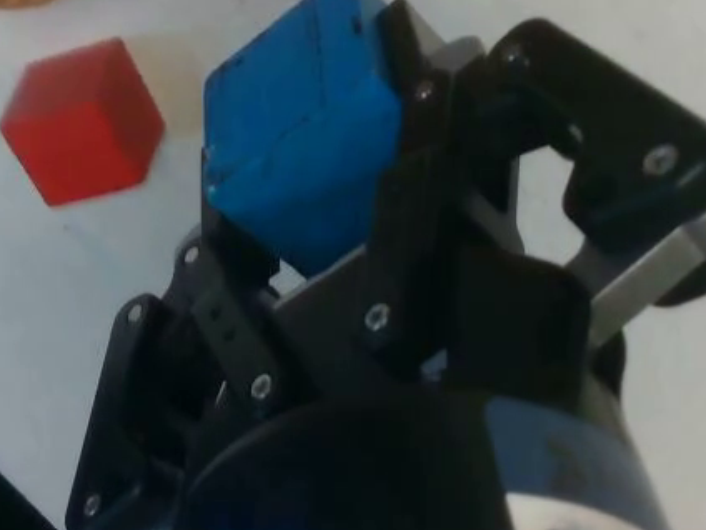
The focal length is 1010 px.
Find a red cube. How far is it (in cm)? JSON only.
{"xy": [84, 122], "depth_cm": 42.1}
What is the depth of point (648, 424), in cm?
56.2
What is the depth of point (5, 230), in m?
0.54
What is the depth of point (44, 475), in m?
0.70
